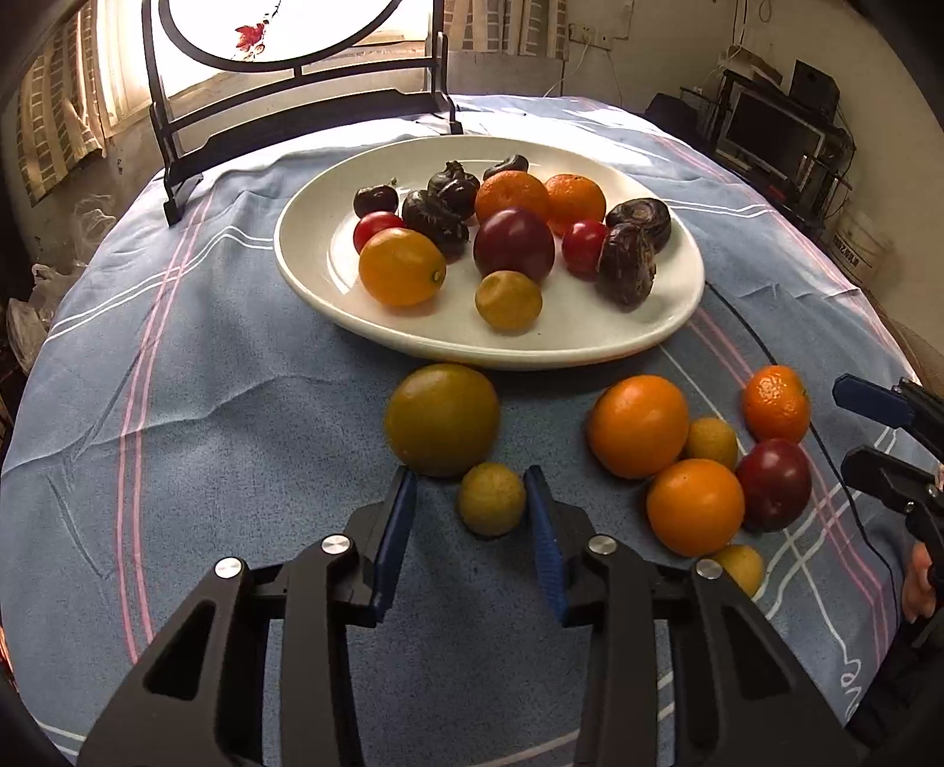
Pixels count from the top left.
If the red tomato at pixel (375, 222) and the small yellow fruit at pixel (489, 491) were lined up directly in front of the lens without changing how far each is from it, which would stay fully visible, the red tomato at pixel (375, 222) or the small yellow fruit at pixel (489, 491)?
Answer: The small yellow fruit.
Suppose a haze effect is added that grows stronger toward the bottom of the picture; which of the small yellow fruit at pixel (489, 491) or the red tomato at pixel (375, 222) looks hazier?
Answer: The small yellow fruit.
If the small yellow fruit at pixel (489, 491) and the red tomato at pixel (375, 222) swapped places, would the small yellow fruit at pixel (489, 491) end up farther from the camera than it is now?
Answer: Yes.
